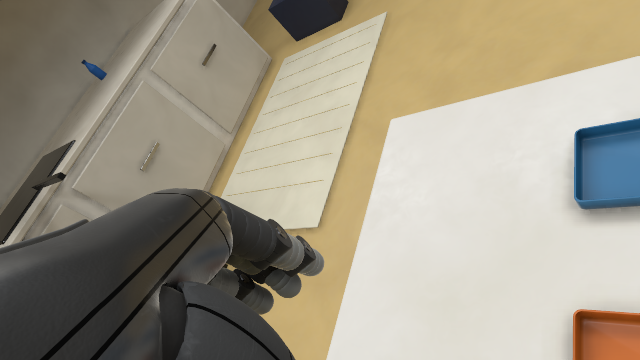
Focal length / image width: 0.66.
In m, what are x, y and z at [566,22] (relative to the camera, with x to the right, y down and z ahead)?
(1.064, -0.680, 1.832)

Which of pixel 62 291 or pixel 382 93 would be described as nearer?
pixel 62 291

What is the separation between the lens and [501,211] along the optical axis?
68.1cm

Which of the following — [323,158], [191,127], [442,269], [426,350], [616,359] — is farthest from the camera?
[191,127]

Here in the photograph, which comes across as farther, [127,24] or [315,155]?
[127,24]

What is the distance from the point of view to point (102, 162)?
2.558 m

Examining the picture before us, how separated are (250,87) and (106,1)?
159.4cm

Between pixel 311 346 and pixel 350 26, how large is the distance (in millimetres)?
2309

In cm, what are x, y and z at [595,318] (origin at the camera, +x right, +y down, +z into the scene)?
(33.5, 16.8, 51.6)

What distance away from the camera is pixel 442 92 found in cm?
209.2

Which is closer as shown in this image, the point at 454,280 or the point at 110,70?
the point at 454,280

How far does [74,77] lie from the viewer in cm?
350.6

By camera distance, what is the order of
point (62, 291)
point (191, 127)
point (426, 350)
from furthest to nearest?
1. point (191, 127)
2. point (426, 350)
3. point (62, 291)

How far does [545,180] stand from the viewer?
0.662m

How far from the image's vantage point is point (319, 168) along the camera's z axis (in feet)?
7.787

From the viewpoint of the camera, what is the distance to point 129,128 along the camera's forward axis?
270.5 centimetres

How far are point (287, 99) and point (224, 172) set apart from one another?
71.1 centimetres

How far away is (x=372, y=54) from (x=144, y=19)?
2184mm

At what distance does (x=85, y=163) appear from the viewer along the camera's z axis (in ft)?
8.221

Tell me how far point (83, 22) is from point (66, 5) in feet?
0.550

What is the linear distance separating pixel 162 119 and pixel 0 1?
1653 millimetres

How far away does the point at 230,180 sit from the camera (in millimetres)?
2974

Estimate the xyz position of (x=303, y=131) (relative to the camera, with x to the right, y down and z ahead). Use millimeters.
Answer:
(-105, -309, 2707)
